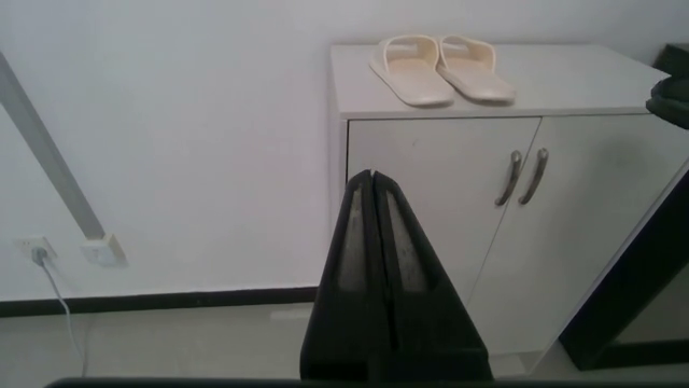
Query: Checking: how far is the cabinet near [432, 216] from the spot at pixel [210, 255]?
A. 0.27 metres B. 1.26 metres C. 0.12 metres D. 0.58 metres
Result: D
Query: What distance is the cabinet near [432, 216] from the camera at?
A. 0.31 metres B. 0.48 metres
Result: B
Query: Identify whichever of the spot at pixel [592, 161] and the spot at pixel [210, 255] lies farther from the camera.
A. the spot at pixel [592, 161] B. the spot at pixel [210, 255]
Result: B
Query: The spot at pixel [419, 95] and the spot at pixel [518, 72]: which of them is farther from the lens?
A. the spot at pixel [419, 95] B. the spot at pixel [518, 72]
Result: B
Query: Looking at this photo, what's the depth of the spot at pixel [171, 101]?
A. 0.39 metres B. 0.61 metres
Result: B
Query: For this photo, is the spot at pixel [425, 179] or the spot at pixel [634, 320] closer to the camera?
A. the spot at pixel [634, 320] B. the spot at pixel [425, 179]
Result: B
